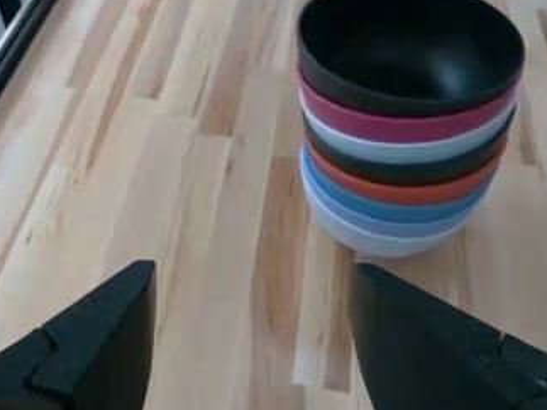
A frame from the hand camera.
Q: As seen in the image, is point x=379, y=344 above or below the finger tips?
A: below
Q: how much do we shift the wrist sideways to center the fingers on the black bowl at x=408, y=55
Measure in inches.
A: right: 5.6 in
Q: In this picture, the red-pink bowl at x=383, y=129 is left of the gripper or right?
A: right
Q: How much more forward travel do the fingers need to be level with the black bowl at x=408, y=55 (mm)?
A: 340 mm
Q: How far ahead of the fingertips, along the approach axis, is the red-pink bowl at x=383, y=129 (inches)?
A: 9.4 in
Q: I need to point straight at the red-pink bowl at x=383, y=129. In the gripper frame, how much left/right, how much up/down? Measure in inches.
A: right: 3.8 in; down: 0.9 in
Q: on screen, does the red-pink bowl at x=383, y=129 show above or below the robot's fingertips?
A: above
